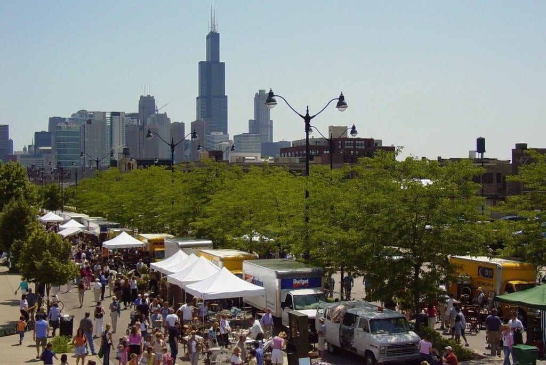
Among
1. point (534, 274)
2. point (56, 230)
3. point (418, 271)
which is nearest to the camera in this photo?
point (418, 271)

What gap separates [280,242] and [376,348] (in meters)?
11.5

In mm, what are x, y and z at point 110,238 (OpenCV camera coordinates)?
(-12779, 4392, 50906)

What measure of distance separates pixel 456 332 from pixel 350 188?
742 cm

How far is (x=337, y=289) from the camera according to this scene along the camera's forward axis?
117 feet

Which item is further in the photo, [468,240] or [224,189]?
[224,189]

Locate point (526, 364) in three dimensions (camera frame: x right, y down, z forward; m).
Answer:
(6.72, 4.84, 17.23)

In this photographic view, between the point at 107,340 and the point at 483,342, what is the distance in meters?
12.7

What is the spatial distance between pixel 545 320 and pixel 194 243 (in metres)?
20.6

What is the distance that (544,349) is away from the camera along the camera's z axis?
19594mm

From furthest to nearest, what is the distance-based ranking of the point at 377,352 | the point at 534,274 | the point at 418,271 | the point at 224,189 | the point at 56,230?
the point at 56,230 → the point at 224,189 → the point at 534,274 → the point at 418,271 → the point at 377,352

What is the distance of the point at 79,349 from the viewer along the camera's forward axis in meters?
19.1

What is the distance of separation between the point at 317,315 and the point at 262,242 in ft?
34.4

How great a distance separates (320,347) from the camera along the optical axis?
20.8m

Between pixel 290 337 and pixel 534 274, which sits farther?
pixel 534 274

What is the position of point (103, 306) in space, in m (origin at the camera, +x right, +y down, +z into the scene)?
(-7.92, 5.79, 30.36)

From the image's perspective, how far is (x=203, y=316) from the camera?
944 inches

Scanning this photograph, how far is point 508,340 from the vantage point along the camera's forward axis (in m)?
18.3

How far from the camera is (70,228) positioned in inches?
2040

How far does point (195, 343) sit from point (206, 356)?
0.98 metres

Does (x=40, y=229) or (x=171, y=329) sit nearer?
(x=171, y=329)

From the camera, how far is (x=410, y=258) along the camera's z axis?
2109 centimetres

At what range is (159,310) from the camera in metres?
24.6
